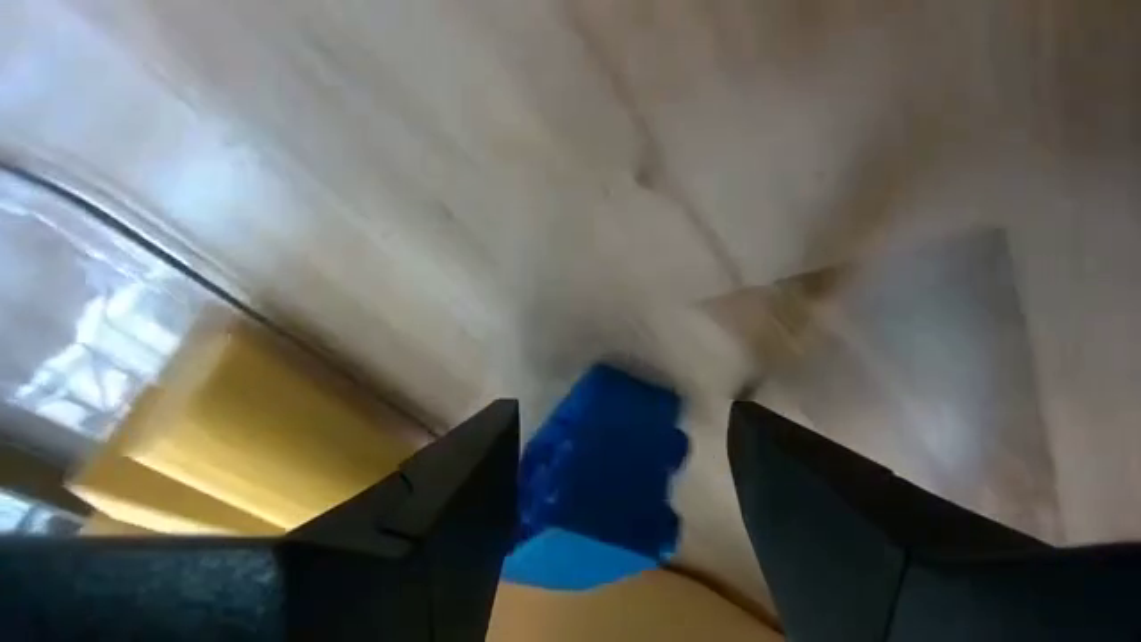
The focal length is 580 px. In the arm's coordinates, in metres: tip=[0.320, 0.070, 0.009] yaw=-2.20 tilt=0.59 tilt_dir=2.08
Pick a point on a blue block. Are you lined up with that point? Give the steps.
Blue block: pixel (603, 453)
Spot straight below the gripper: (628, 427)
Gap right in the image ≈ -0.003 m
Gap up in the image ≈ 0.007 m (measured in the arm's xy plane; from this camera angle, the point appears below the landing spot)
Image right, in the arm's axes = (cos(yaw), sin(yaw)) = (cos(-2.20), sin(-2.20)) = (-0.589, -0.808)
Image up, in the arm's axes = (-sin(yaw), cos(yaw)) = (0.808, -0.589)
Move = gap right × image right + gap up × image up = -0.003 × (-0.589, -0.808) + 0.007 × (0.808, -0.589) = (0.007, -0.002) m
Goal = tip + move = (0.320, 0.070) + (0.007, -0.002) = (0.327, 0.068) m
Distance to move = √(0.007² + (-0.002)²) = 0.007 m
Lined up (within 0.02 m)? 0.007 < 0.02, so yes
